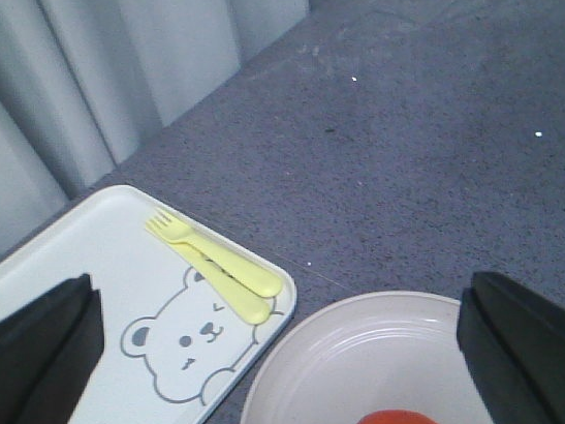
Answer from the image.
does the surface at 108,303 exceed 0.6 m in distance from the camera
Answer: No.
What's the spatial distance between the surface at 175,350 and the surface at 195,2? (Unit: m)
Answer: 0.420 m.
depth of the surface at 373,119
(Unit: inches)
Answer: 21.6 in.
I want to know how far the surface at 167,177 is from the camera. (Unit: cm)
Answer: 54.1 cm.
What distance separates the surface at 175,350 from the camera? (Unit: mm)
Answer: 383 mm.
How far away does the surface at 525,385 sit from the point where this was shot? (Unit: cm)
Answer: 8.0 cm.
